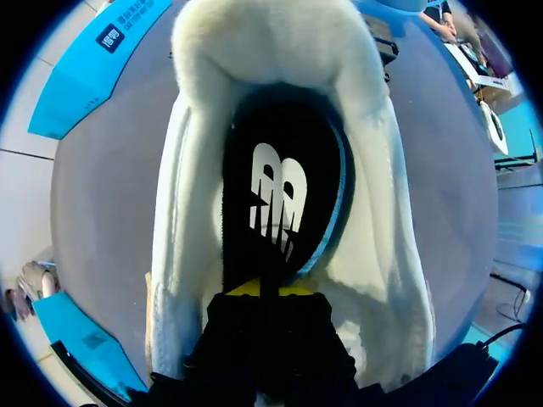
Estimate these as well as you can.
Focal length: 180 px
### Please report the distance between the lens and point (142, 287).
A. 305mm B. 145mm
B. 145mm

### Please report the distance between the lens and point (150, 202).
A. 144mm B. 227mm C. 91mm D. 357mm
A. 144mm

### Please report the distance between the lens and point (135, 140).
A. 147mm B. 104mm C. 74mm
A. 147mm

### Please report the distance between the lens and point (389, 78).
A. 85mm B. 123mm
B. 123mm

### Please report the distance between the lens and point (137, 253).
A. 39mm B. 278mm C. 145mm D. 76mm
C. 145mm

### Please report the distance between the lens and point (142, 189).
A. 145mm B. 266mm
A. 145mm

